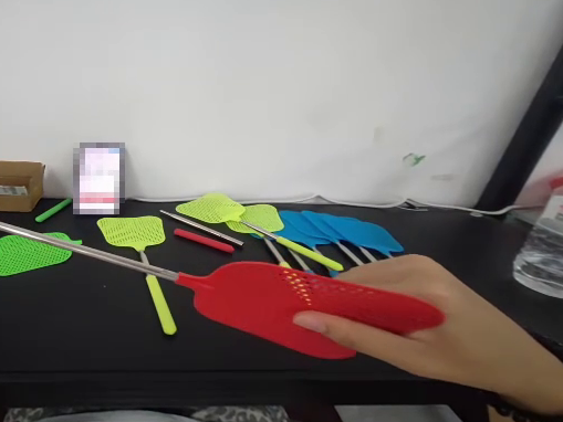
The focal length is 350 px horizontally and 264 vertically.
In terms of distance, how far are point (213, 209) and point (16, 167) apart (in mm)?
378

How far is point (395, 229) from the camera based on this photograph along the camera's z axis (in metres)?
0.960

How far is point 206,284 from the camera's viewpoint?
0.208m

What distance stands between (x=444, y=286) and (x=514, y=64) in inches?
28.14

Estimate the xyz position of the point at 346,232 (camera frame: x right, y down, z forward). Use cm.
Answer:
(9.2, 3.9, 66.6)

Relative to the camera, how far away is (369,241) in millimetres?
657

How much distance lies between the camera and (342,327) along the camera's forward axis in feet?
0.708

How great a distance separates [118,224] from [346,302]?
1.442ft

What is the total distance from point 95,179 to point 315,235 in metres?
0.379

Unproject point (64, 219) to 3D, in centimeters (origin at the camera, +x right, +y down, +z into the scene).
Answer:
(-35.0, 3.4, 53.0)

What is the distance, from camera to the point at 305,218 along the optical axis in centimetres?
68.2

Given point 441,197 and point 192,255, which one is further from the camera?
point 441,197

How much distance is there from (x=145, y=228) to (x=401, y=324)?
16.49 inches

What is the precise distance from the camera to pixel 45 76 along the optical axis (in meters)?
0.444

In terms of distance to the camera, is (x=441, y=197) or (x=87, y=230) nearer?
(x=87, y=230)

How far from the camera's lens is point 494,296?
1088 millimetres

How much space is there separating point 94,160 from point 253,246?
316 mm

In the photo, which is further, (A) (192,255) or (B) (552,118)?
(B) (552,118)

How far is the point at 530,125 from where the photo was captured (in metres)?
0.812

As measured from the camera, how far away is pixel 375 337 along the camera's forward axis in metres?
0.217

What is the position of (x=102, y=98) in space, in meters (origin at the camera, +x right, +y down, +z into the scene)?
(-0.285, -0.240, 0.505)
